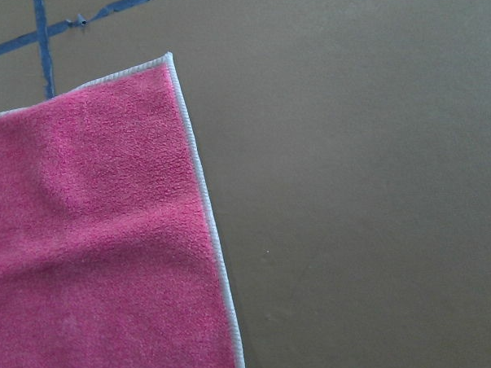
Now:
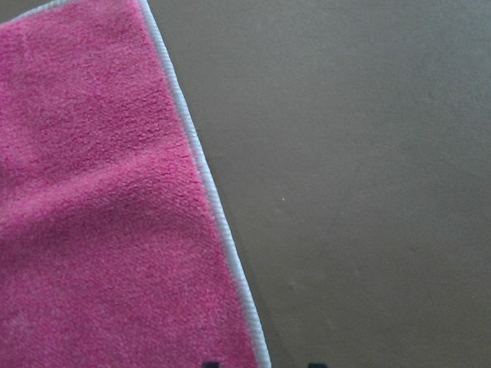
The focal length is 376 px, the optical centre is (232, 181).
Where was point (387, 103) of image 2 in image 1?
[354, 186]
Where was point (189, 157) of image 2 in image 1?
[200, 212]
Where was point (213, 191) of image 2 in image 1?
[216, 240]
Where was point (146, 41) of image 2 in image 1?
[176, 116]
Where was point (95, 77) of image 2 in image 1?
[136, 142]
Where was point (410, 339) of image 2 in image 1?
[349, 366]
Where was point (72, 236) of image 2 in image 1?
[112, 263]
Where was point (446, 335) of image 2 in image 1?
[376, 367]
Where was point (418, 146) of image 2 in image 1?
[373, 222]
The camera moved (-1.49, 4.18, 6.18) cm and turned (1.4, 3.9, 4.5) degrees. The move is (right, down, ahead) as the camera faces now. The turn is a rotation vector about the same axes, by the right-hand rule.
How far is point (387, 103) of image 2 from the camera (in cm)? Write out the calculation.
Same point in image 1: (354, 186)
Lens distortion: small
Without the rotation = (354, 186) rotated by (-1.4, -3.9, -4.5) degrees = (327, 187)
Parallax in y = 187 - 103 = 84 px
Pixels from centre = 187 - 181 = 6 px
Depth = (focal length × move down - pixels from centre × move ahead) / parallax = (376 × 4.18 - 6 × 6.18) / 84 = (1571.68 - 37.08) / 84 = 1534.6 / 84 = 18.3 cm
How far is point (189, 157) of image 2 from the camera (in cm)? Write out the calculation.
Same point in image 1: (200, 212)
Lens distortion: small
Without the rotation = (200, 212) rotated by (-1.4, -3.9, -4.5) degrees = (177, 225)
Parallax in y = 225 - 157 = 68 px
Pixels from centre = 225 - 181 = 44 px
Depth = (focal length × move down - pixels from centre × move ahead) / parallax = (376 × 4.18 - 44 × 6.18) / 68 = (1571.68 - 271.92) / 68 = 1299.76 / 68 = 19.1 cm
